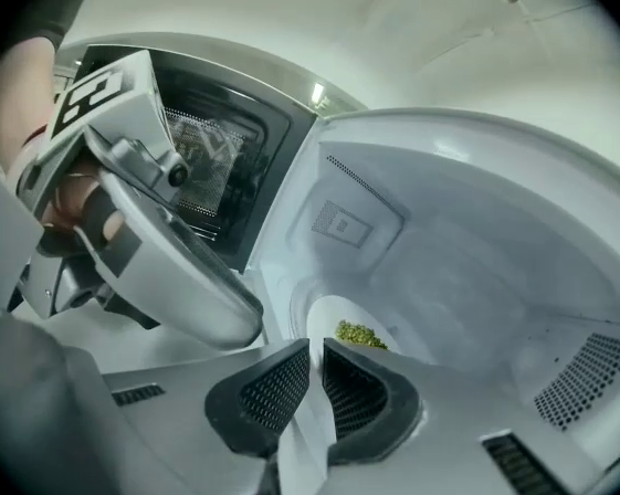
Q1. For this image, determine the depth of the surface at <202, 130>. Answer in a sentence.
A1. That's 156 mm.

Q2. Is it the case that the surface at <360, 166> lies farther from the camera than the surface at <294, 272>? Return a boolean.
A2. false

Q3. Work out whether the surface at <209, 325> or the surface at <301, 390> is the more distant one. Answer in a sentence.
A3. The surface at <301, 390> is deeper.

